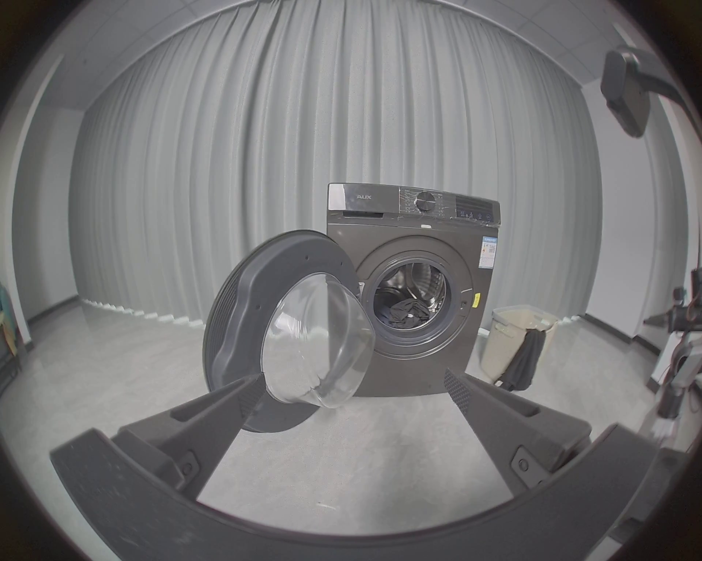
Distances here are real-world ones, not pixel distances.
Question: Please determine how far apart the spot at [444, 243] and the spot at [324, 429] are. A rough figure will do.
Answer: ~80 cm

Question: Which is closest to the camera between the spot at [289, 225] and the spot at [376, 284]?
Answer: The spot at [376, 284]

Question: depth check: the spot at [286, 168] vs the spot at [324, 429], which is farther
Answer: The spot at [286, 168]

Question: From this vantage point, how far off is the spot at [444, 243]? A rough figure will do.
Answer: ~58 cm

Question: Tell me the distance from the viewpoint to the spot at [453, 244]. A rough figure will do.
Answer: ~57 cm

Question: What's the range from the camera to the spot at [413, 178]? A rough figure will do.
Answer: ~102 cm

